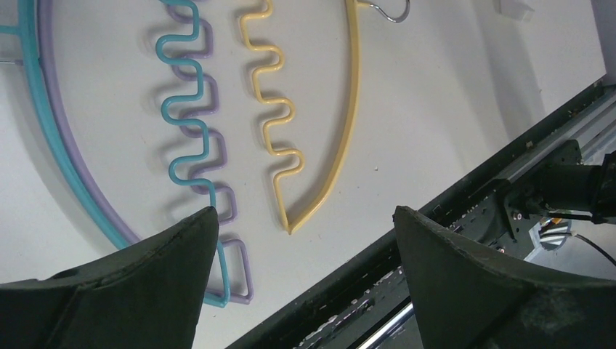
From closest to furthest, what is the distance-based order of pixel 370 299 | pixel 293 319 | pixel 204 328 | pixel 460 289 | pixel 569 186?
pixel 460 289
pixel 204 328
pixel 293 319
pixel 370 299
pixel 569 186

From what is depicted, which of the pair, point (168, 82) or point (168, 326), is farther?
point (168, 82)

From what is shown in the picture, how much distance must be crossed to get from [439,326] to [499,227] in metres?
0.387

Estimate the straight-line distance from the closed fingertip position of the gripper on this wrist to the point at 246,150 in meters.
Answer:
0.148

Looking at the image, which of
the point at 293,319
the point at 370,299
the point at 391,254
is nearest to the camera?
the point at 293,319

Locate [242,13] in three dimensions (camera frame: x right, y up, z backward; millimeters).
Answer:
(-59, 145, -277)

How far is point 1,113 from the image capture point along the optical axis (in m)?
0.210

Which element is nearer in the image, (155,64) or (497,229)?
(155,64)

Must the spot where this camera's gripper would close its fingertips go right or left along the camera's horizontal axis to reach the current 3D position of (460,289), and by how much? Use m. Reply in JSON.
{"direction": "right", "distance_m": 0.043}

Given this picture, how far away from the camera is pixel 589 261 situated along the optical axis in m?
0.527

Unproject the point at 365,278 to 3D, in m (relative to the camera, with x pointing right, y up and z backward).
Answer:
(0.061, -0.113, -0.343)

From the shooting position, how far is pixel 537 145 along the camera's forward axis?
0.475 metres

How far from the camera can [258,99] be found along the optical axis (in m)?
0.283

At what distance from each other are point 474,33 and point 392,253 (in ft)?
0.990

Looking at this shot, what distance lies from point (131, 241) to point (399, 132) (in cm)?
28.3

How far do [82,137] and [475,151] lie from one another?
426 mm

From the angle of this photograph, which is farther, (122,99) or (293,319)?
(293,319)

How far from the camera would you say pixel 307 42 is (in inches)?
11.96

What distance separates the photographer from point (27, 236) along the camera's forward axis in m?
0.217

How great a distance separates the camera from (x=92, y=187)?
0.759 ft

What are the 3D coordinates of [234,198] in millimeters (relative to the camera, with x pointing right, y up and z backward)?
(-67, -20, -276)

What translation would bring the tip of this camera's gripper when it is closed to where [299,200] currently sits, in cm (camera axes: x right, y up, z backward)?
(-0.8, -0.6, -15.4)

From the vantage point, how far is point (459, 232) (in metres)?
0.391

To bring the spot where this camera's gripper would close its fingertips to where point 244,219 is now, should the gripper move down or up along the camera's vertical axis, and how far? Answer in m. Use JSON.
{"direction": "down", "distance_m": 0.022}

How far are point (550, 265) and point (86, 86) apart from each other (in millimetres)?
631

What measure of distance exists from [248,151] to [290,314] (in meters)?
0.164

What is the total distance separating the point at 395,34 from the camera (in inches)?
13.72
